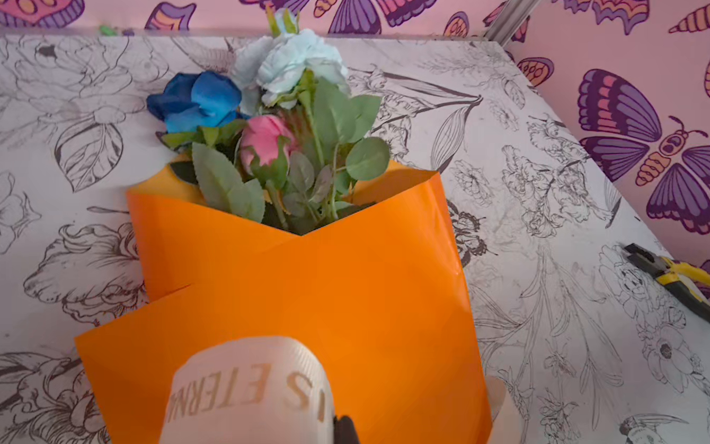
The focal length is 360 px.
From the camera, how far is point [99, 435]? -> About 19.2cm from the camera.
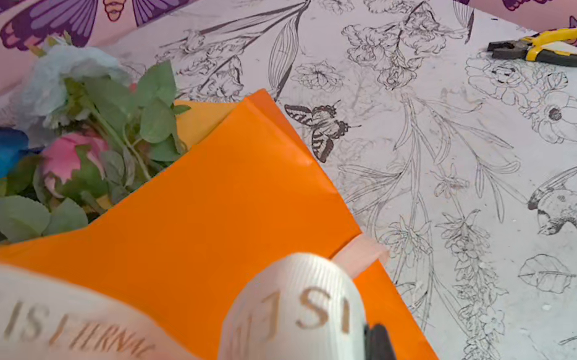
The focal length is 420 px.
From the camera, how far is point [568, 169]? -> About 40.0cm from the camera.
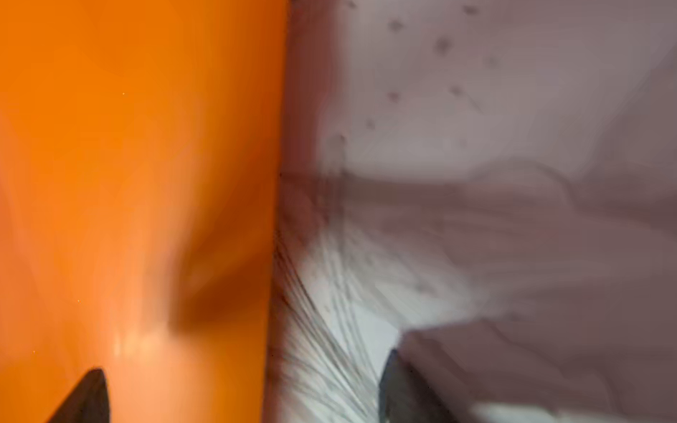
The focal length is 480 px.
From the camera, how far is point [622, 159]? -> About 7.3cm from the camera.
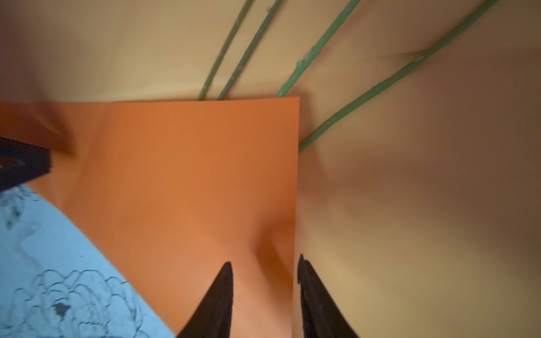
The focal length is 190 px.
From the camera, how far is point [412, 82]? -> About 13.5cm from the camera.
